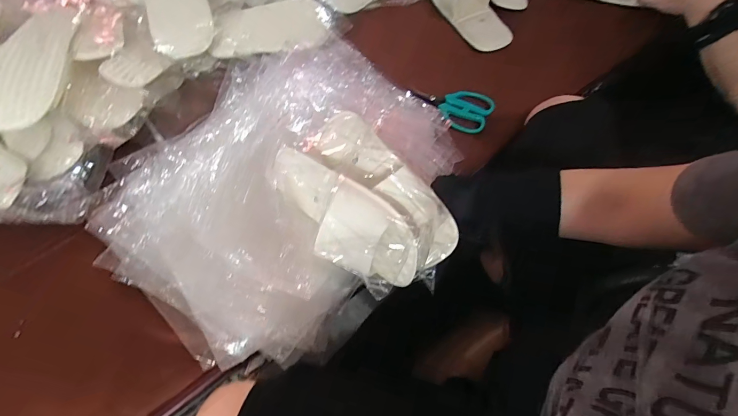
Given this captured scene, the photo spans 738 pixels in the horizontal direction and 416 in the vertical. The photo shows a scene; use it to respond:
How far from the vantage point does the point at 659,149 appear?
73.6 centimetres

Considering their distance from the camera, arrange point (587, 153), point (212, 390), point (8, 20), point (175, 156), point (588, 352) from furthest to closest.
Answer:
point (587, 153) → point (8, 20) → point (175, 156) → point (212, 390) → point (588, 352)

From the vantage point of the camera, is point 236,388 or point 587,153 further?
point 587,153

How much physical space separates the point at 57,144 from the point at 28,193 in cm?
8.5

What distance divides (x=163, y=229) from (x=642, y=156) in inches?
35.89

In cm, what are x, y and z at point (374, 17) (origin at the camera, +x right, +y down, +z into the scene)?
(1.1, -38.1, 71.1)

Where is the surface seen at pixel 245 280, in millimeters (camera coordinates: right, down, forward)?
(-161, 94, 462)

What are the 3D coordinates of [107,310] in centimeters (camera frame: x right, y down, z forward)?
(-34.5, 13.5, 46.7)

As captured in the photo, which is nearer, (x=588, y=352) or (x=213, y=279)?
(x=588, y=352)

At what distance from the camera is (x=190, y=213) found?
0.494 metres

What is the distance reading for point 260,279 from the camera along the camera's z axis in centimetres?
46.0

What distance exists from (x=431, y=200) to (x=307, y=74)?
29.1 centimetres

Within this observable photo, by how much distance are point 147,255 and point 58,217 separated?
0.508 ft

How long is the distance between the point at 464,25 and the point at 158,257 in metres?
0.670

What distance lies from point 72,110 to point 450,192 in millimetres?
586

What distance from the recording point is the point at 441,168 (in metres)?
0.555

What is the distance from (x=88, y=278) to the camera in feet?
1.597

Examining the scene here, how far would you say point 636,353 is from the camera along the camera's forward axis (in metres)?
0.266

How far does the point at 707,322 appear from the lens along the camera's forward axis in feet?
0.790

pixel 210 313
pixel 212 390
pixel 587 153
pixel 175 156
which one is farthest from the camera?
pixel 587 153

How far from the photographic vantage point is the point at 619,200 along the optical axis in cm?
38.8

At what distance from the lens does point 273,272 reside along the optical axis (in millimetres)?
466

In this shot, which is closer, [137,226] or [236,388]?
[236,388]
